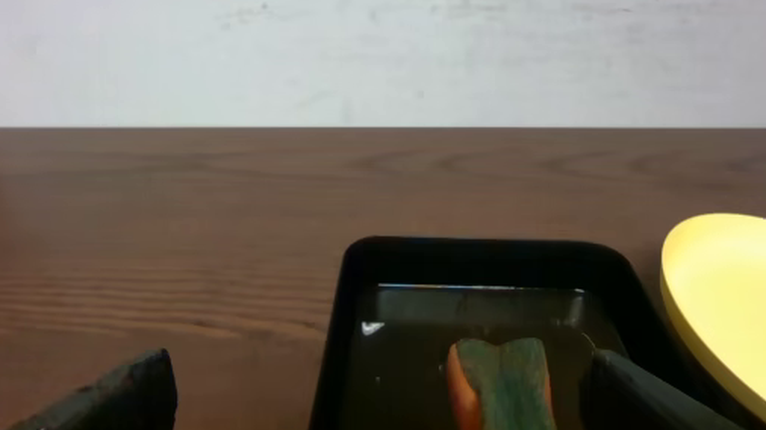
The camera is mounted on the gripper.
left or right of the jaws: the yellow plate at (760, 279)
right
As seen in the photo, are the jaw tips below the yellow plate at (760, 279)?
yes
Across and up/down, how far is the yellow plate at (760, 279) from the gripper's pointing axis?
right by 9.9 in / down by 4.5 in
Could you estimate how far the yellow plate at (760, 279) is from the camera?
around 12.6 in
